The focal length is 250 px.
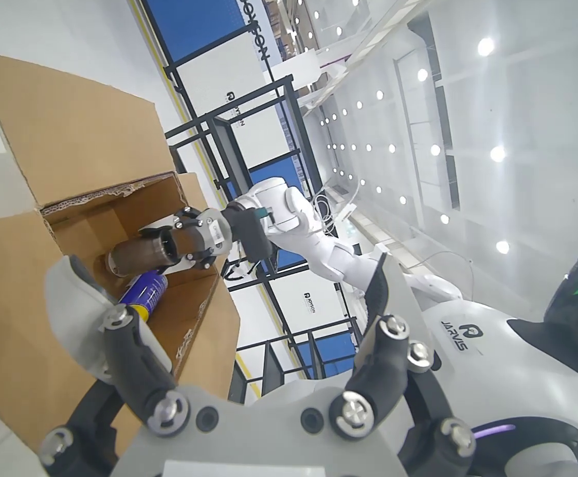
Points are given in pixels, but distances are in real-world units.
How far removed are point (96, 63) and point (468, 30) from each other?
478.1cm

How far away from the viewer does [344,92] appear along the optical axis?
228.91 inches

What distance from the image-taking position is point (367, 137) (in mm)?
5914

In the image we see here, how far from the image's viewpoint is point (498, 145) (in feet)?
13.03

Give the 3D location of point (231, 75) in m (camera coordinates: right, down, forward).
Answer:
(-0.657, -1.864, 2.762)

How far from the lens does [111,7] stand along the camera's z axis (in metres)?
1.88

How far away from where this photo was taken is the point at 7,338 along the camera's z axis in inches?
4.12

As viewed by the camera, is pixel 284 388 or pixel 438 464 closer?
pixel 438 464

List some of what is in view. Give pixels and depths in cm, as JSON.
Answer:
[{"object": "cylinder", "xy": [146, 253], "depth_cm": 31.7}]

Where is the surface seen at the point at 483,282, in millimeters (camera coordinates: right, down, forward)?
(3567, 812, 4737)

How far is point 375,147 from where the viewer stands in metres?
5.81

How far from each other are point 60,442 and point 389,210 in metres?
6.73

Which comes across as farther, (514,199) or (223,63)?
(514,199)

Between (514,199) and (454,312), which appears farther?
(514,199)

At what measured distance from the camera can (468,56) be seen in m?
3.76

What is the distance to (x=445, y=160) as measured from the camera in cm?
480.9

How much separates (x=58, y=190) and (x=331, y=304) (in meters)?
3.62

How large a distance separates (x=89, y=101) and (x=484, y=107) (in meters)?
5.20
